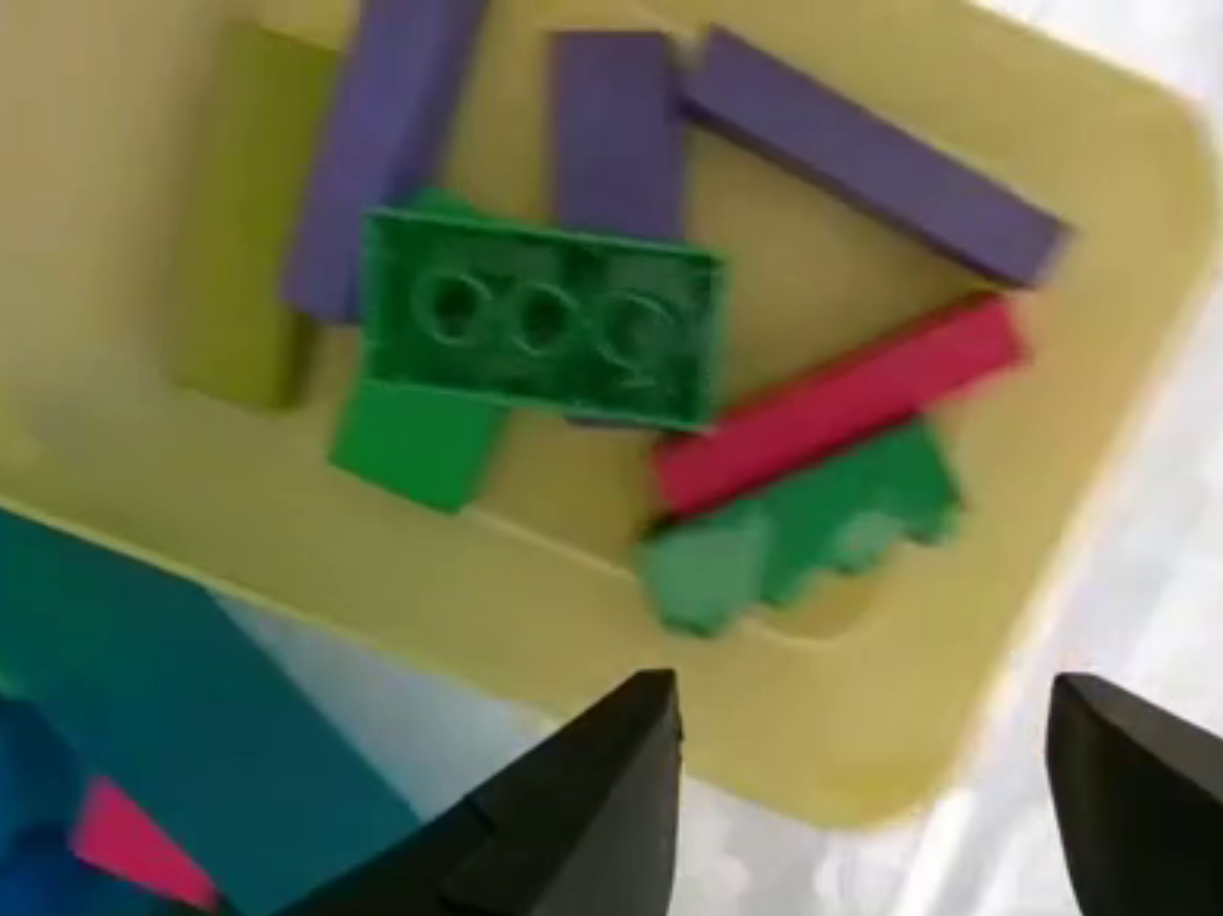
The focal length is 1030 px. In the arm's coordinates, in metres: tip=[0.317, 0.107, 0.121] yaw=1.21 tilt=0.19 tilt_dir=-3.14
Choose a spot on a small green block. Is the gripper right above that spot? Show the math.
Small green block: pixel (527, 314)
Spot straight below the gripper: (851, 573)
Error right in the picture ≈ -0.061 m
Error up in the picture ≈ 0.050 m
Picture right, in the arm's axes = (cos(yaw), sin(yaw)) = (cos(1.21), sin(1.21)) = (0.353, 0.936)
Picture up, in the arm's axes = (-sin(yaw), cos(yaw)) = (-0.936, 0.353)
Move = error right * picture right + error up * picture up = -0.061 * (0.353, 0.936) + 0.050 * (-0.936, 0.353) = (-0.068, -0.039) m
New position = tip + move = (0.317, 0.107) + (-0.068, -0.039) = (0.249, 0.068) m
Length of the move = sqrt((-0.068)^2 + (-0.039)^2) = 0.078 m
Lined up (within 0.02 m)? 0.078 >= 0.02, so no
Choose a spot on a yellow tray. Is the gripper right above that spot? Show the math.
Yellow tray: pixel (527, 629)
Spot straight below the gripper: (851, 573)
Error right in the picture ≈ -0.062 m
Error up in the picture ≈ -0.011 m
Picture right, in the arm's axes = (cos(yaw), sin(yaw)) = (cos(1.21), sin(1.21)) = (0.353, 0.936)
Picture up, in the arm's axes = (-sin(yaw), cos(yaw)) = (-0.936, 0.353)
Move = error right * picture right + error up * picture up = -0.062 * (0.353, 0.936) + (-0.011) * (-0.936, 0.353) = (-0.012, -0.062) m
New position = tip + move = (0.317, 0.107) + (-0.012, -0.062) = (0.305, 0.045) m
Length of the move = sqrt((-0.012)^2 + (-0.062)^2) = 0.063 m
Lined up (within 0.02 m)? 0.063 >= 0.02, so no
